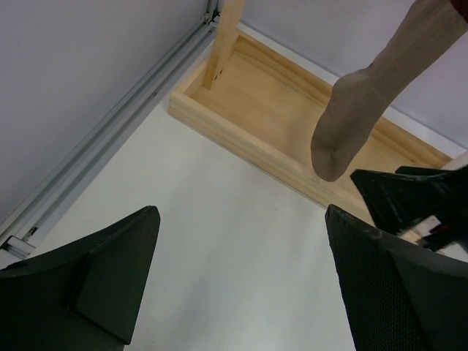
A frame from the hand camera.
Operator: Estimate depth: the sock at (x=433, y=25). A rough figure will do.
Robot: 25 centimeters
Operator: The sock at (x=433, y=25), left or right of the fingertips, and how much? A rough figure will do.
Robot: 17 centimeters to the right
